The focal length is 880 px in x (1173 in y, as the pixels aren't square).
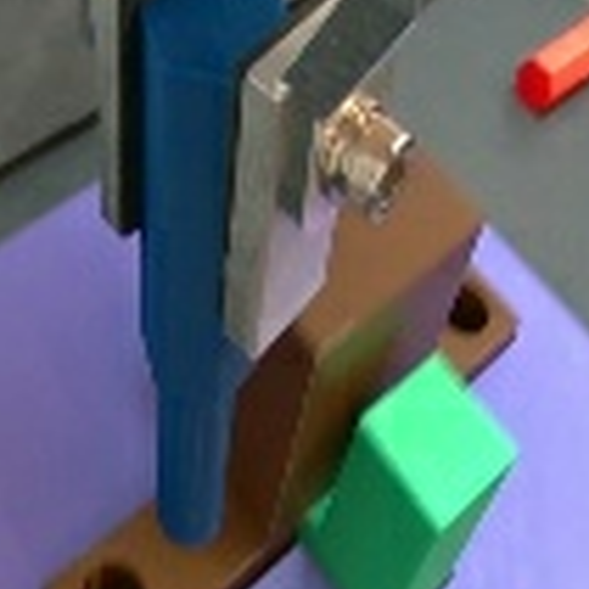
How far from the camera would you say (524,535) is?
290mm

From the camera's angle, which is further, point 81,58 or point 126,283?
point 81,58

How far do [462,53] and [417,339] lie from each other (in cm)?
28.3

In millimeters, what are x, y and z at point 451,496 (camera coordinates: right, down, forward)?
(39, 38, 225)

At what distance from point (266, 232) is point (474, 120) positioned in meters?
0.37

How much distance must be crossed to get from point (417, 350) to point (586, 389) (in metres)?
0.10

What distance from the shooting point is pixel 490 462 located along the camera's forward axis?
232 mm

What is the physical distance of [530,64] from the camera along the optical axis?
1.585 feet

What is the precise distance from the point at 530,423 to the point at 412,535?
9.9cm

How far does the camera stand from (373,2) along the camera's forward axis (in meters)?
0.11

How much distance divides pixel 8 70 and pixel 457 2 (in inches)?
10.35

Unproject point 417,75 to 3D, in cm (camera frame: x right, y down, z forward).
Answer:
(6.3, -8.5, 49.0)

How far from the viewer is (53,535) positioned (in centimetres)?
25.5

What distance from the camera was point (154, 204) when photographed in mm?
140

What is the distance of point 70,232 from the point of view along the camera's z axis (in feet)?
1.04

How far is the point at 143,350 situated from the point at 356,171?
0.630 feet

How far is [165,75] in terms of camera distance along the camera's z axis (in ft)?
0.41

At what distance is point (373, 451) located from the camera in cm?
23.1

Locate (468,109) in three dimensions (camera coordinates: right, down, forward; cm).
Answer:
(8.8, -7.0, 48.4)
